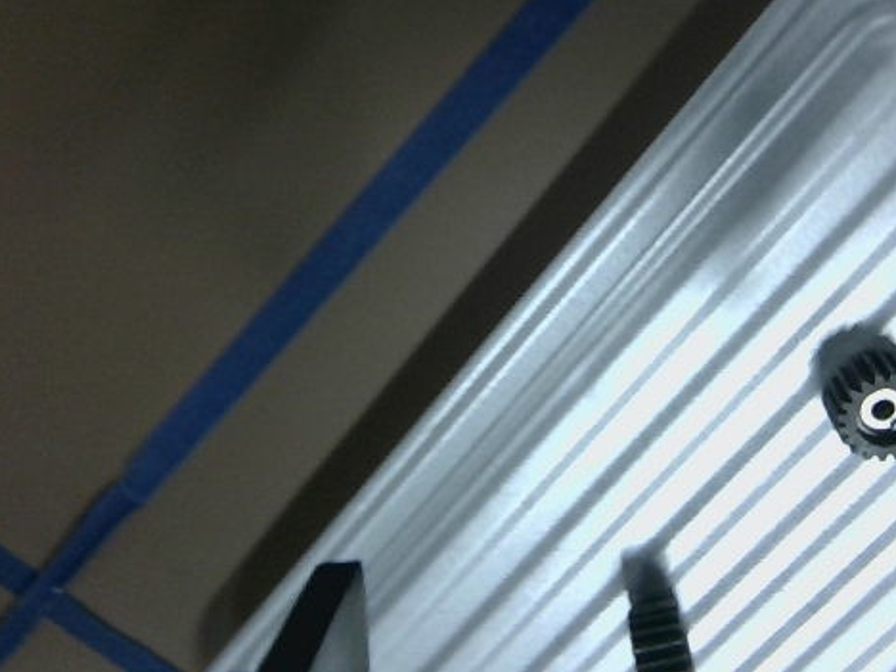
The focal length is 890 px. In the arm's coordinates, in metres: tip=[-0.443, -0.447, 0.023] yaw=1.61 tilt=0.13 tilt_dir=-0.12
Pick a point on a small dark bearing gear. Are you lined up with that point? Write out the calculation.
Small dark bearing gear: at (877, 410)
Where the gripper would land: (619, 456)
Error right in the picture ≈ 0.057 m
Error up in the picture ≈ 0.013 m
Picture right, in the arm's axes = (cos(yaw), sin(yaw)) = (cos(1.61), sin(1.61)) = (-0.039, 0.999)
Picture up, in the arm's axes = (-sin(yaw), cos(yaw)) = (-0.999, -0.039)
Move = error right · picture right + error up · picture up = 0.057 · (-0.039, 0.999) + 0.013 · (-0.999, -0.039) = (-0.015, 0.056) m
Target = tip + move = (-0.443, -0.447) + (-0.015, 0.056) = (-0.458, -0.391) m
Length of the move = √((-0.015)² + 0.056²) = 0.058 m
Lined up (within 0.02 m)? 0.058 ≥ 0.02, so no
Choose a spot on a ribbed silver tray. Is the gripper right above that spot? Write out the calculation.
Ribbed silver tray: at (581, 431)
Where the gripper would land: (619, 456)
Error right in the picture ≈ -0.009 m
Error up in the picture ≈ 0.006 m
Picture right, in the arm's axes = (cos(yaw), sin(yaw)) = (cos(1.61), sin(1.61)) = (-0.039, 0.999)
Picture up, in the arm's axes = (-sin(yaw), cos(yaw)) = (-0.999, -0.039)
Move = error right · picture right + error up · picture up = -0.009 · (-0.039, 0.999) + 0.006 · (-0.999, -0.039) = (-0.006, -0.009) m
Target = tip + move = (-0.443, -0.447) + (-0.006, -0.009) = (-0.449, -0.456) m
Length of the move = √((-0.006)² + (-0.009)²) = 0.011 m
Lined up (within 0.02 m)? 0.011 < 0.02, so yes
